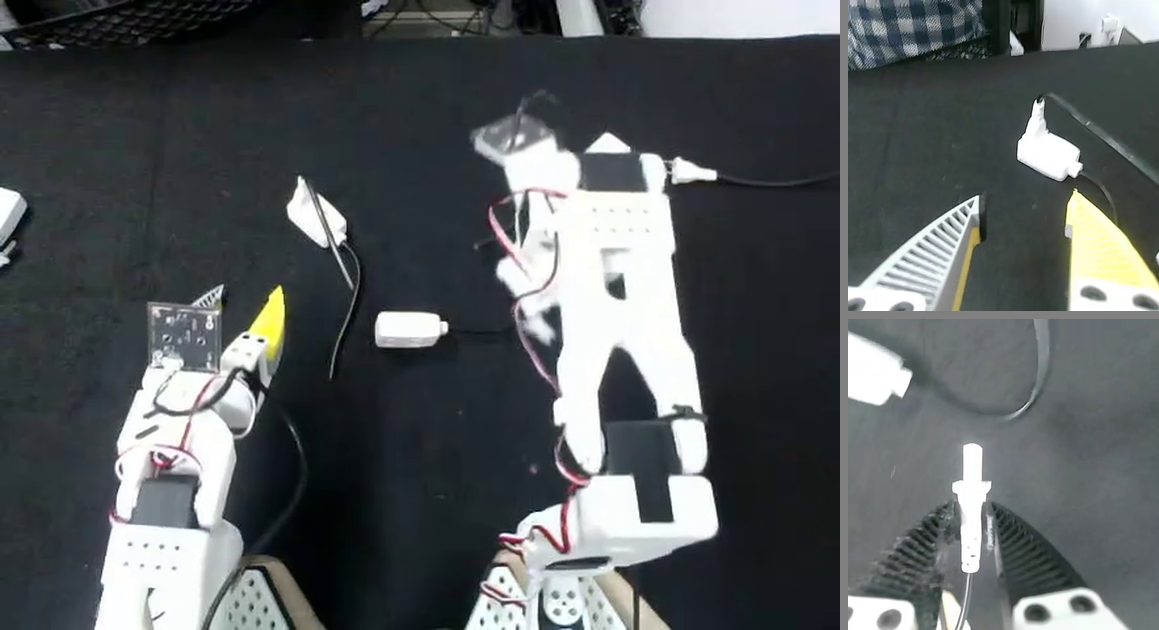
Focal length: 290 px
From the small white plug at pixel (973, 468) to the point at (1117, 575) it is 7 inches.
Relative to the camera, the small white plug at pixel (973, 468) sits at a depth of 5 inches.
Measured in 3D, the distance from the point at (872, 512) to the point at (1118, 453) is 7 inches.
